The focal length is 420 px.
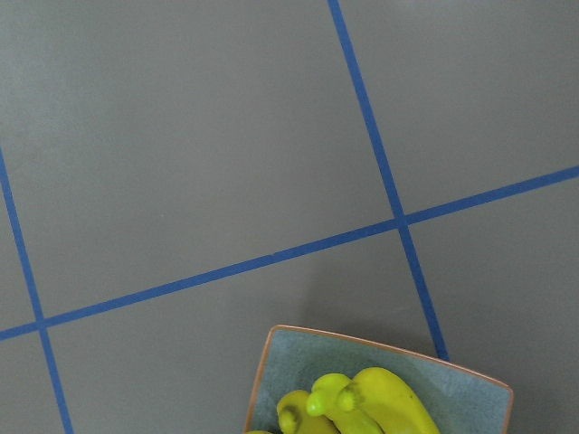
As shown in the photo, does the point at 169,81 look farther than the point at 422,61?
Yes

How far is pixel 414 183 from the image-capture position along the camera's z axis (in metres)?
0.415

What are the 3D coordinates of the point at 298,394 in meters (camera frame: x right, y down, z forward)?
(0.007, 0.149, 0.356)

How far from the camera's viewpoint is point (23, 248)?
46.8 centimetres

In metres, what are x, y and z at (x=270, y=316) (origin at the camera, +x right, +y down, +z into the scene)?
(-0.019, 0.101, 0.432)

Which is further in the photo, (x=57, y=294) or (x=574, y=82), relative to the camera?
(x=57, y=294)

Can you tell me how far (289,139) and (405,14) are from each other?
16.8 cm

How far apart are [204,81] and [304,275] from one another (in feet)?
0.749

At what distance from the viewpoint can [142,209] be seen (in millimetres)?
450

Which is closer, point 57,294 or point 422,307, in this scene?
point 422,307

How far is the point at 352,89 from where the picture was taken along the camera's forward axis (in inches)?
16.65

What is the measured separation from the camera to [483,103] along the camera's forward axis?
0.407m

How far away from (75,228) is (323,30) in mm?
338

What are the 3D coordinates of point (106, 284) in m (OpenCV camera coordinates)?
(-0.199, 0.071, 0.455)

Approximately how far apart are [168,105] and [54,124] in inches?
5.25

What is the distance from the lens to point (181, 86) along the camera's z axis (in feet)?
1.462

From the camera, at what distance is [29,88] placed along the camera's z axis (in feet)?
1.537

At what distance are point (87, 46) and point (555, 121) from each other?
488 millimetres

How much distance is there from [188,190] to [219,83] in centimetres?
11.7

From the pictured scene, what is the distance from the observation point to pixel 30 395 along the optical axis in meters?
0.465

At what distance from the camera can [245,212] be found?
43.6 centimetres
